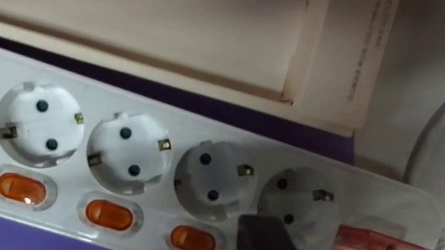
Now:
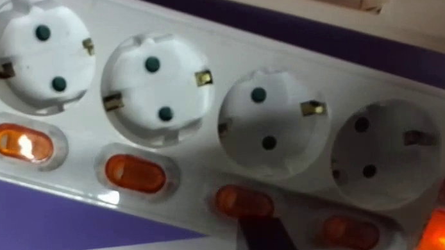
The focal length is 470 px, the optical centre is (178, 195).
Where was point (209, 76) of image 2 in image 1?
[169, 144]
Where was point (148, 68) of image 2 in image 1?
[122, 136]
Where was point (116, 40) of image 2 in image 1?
[101, 114]
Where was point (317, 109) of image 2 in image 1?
[247, 171]
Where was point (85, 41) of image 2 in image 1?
[76, 114]
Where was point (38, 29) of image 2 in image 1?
[38, 103]
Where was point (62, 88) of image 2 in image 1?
[54, 147]
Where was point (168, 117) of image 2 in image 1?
[136, 173]
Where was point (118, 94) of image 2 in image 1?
[99, 154]
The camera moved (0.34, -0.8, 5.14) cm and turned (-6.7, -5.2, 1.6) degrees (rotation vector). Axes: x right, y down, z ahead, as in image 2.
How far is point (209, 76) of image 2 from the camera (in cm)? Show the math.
Same point in image 1: (169, 144)
Lens distortion: small
Corrected for the turn = (169, 144) rotated by (6.7, 5.2, -1.6) degrees = (210, 87)
Parallax in y = 87 - 76 = 11 px
Pixels from centre = 87 - 195 = -108 px
Depth = (focal length * move down - pixels from centre * move ahead) / parallax = (470 * (-0.8) - (-108) * 5.14) / 11 = (-376 - (-555.12)) / 11 = 179.12 / 11 = 16.3 cm
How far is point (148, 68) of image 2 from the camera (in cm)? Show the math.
Same point in image 1: (122, 136)
Lens distortion: small
Corrected for the turn = (122, 136) rotated by (6.7, 5.2, -1.6) degrees = (162, 81)
Parallax in x = 162 - 148 = 14 px
Pixels from centre = 162 - 178 = -16 px
Depth = (focal length * move right - pixels from centre * move ahead) / parallax = (470 * 0.34 - (-16) * 5.14) / 14 = (159.8 - (-82.24)) / 14 = 242.04 / 14 = 17.3 cm
